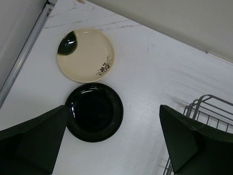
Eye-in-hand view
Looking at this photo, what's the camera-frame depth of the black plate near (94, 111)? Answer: 40 cm
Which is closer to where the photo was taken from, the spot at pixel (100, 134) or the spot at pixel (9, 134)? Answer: the spot at pixel (9, 134)
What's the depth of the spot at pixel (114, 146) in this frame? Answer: 40 cm
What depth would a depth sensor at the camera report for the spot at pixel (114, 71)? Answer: 43 cm
